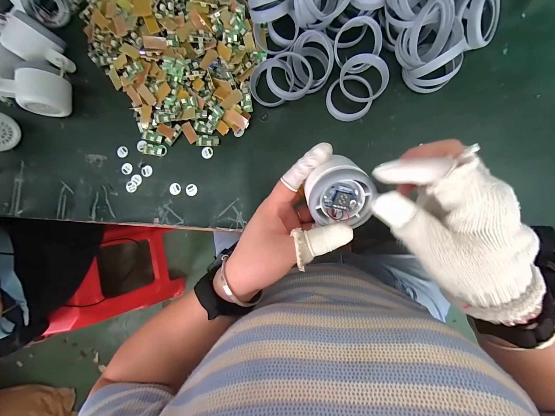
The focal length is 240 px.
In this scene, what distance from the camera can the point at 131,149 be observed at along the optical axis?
365 mm

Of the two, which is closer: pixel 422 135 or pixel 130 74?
pixel 422 135

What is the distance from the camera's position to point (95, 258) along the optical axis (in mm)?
750

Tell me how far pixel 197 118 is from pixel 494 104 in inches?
15.56

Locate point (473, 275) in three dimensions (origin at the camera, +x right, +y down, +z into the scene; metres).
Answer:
(0.137, 0.047, 0.168)

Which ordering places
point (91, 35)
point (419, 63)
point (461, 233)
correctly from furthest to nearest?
point (91, 35) → point (419, 63) → point (461, 233)

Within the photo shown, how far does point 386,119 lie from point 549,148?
0.668 feet

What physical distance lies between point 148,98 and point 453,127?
16.63 inches

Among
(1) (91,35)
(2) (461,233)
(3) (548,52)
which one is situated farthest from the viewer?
(1) (91,35)

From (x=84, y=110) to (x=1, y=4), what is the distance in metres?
0.23

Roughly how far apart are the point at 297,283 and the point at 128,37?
0.44 m

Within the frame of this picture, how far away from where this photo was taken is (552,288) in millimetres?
198

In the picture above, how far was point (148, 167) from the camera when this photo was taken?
359 millimetres

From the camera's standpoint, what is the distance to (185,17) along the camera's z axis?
0.35 meters

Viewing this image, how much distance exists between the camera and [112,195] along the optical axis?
361mm

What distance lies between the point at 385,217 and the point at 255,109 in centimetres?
23.2

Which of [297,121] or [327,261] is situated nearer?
[297,121]

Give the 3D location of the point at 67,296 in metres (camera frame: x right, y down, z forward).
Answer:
(-0.592, 0.249, 0.680)

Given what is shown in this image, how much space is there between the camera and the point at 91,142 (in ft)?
1.23

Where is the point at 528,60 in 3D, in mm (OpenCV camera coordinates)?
(318, -187, 306)

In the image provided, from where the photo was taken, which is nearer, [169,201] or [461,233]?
[461,233]

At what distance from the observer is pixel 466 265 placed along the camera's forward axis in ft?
0.55

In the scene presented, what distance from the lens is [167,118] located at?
34.6cm
